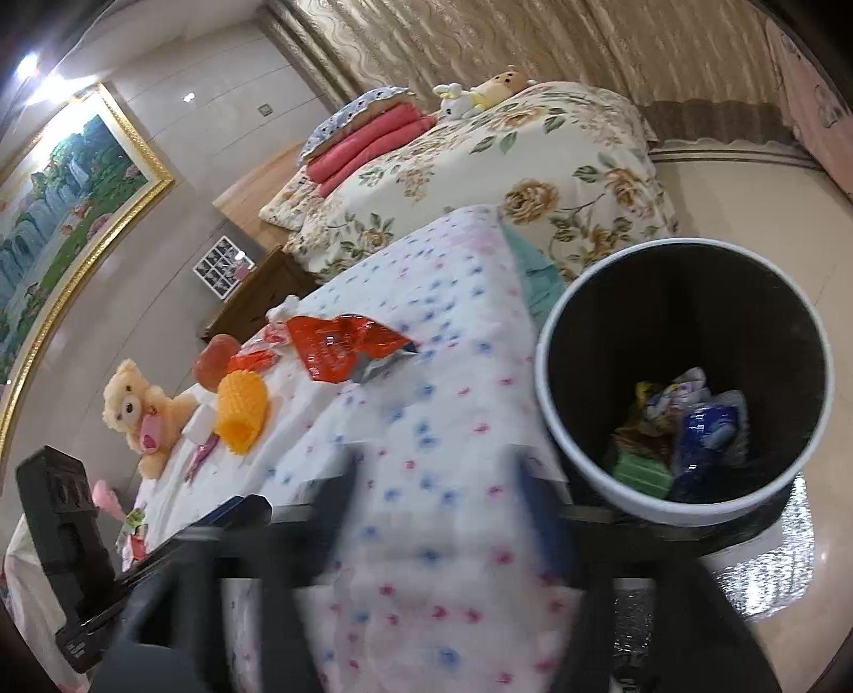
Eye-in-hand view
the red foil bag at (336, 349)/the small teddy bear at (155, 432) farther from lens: The small teddy bear
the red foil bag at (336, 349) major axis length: 85 mm
